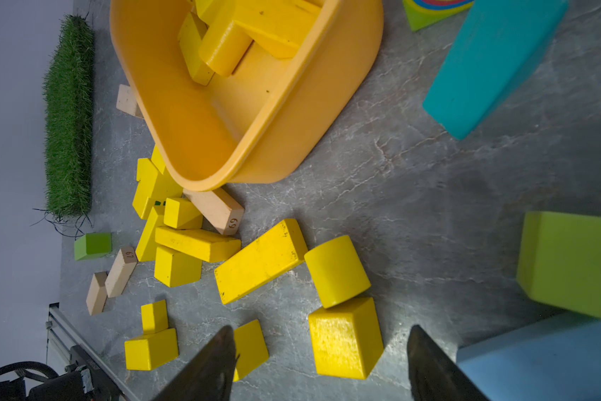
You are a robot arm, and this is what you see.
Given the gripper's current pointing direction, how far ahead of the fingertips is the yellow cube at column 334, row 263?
42 mm.
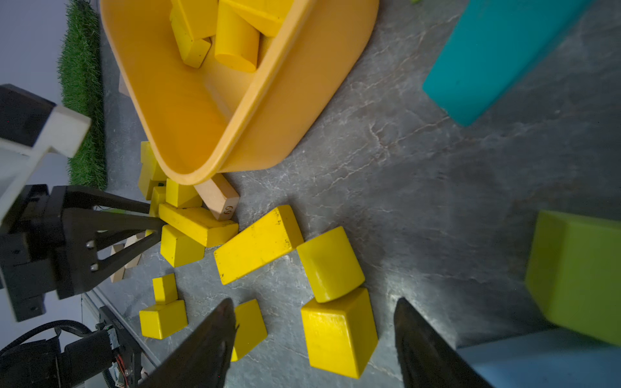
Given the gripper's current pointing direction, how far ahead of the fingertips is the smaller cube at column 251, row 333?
43 mm.
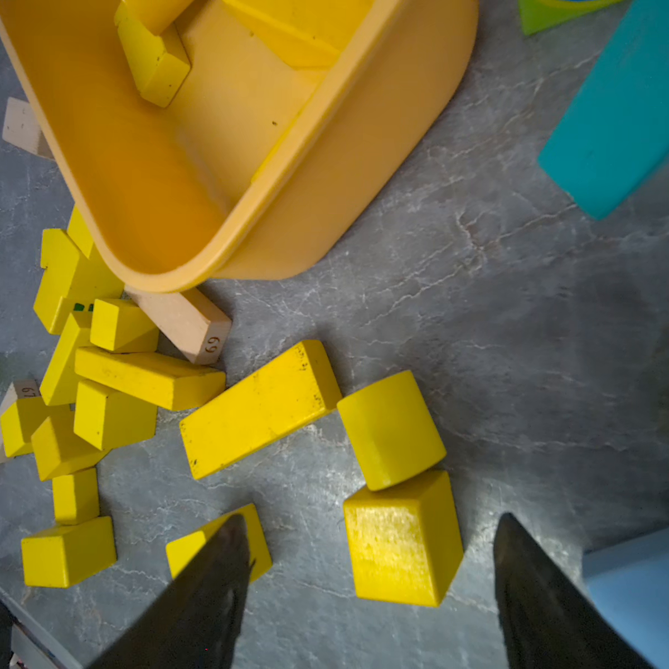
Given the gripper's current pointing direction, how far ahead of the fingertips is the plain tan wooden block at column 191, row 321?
108 mm.
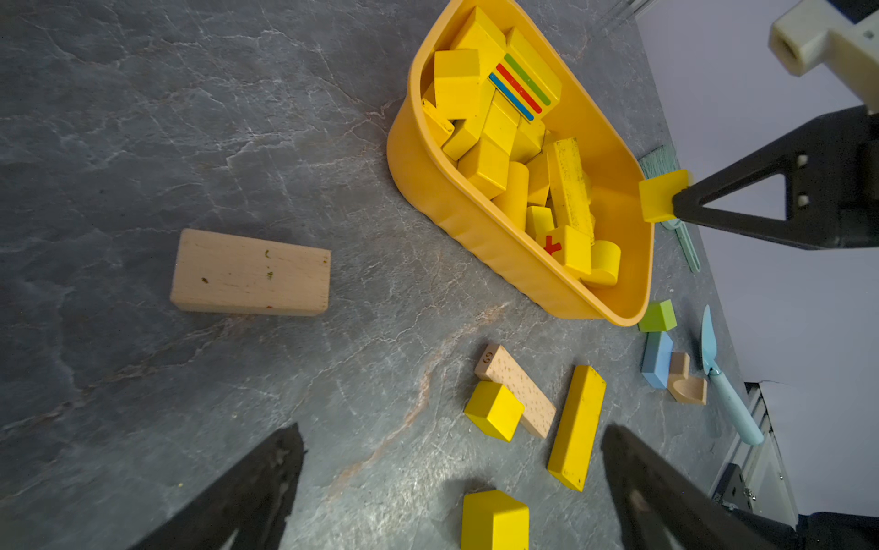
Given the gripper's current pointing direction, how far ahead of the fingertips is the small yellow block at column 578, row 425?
112 mm.
